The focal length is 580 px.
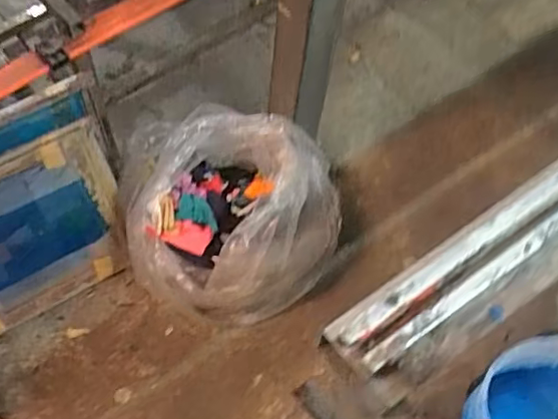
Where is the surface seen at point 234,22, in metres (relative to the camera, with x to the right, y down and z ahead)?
(-0.137, -0.498, 1.717)

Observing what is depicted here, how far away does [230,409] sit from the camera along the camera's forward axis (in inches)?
51.89

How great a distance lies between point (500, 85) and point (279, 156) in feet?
2.260

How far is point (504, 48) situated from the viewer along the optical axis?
67.32 inches

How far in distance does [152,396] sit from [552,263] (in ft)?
3.279

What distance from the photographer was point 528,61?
1.703 metres

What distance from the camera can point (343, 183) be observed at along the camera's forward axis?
158.4 cm

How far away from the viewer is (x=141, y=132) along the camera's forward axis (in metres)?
1.387

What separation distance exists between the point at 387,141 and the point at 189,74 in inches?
23.30

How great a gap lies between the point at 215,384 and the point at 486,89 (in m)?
1.070

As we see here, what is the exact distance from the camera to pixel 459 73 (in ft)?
5.700

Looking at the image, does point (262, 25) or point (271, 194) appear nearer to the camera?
point (271, 194)

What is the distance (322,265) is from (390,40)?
73.3cm

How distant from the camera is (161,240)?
1346 millimetres

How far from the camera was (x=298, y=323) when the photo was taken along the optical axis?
144.2 centimetres

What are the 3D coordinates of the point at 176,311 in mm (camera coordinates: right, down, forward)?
(-258, 255, 1391)

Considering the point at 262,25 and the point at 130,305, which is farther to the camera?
the point at 262,25

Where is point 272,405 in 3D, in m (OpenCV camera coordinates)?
(-0.016, 0.465, 1.310)

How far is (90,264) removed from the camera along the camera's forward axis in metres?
1.430

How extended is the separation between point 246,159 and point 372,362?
1.001 meters
